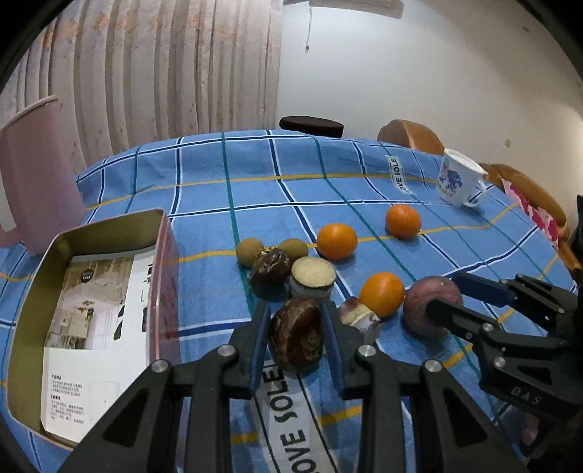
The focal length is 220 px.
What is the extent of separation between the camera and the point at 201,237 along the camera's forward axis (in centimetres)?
21.9

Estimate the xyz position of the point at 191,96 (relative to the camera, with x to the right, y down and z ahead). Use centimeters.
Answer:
(-59.2, -89.9, 97.0)

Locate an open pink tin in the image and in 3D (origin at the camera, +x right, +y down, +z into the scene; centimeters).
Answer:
[160,255], at (-9.6, 0.3, 14.1)

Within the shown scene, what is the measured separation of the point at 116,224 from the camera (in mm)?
166

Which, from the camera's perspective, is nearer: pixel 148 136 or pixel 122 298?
pixel 122 298

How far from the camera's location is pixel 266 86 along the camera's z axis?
1.792 meters

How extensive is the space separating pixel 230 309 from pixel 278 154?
0.267 metres

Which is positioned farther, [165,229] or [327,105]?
[327,105]

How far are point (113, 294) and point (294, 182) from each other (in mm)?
286

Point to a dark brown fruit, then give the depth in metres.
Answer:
(297, 338), 0.110 metres

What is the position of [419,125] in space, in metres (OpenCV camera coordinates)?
(0.869, -0.867, 1.186)

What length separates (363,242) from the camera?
0.780ft

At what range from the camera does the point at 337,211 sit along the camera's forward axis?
28.0 cm

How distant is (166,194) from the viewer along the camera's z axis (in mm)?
280

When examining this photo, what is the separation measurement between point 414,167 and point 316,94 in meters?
2.247

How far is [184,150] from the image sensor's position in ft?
0.996

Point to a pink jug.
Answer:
(36, 175)

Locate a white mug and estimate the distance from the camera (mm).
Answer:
[457,180], 329 mm

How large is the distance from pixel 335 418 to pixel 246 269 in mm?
138

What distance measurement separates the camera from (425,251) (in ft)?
0.774

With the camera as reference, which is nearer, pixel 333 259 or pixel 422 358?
pixel 422 358
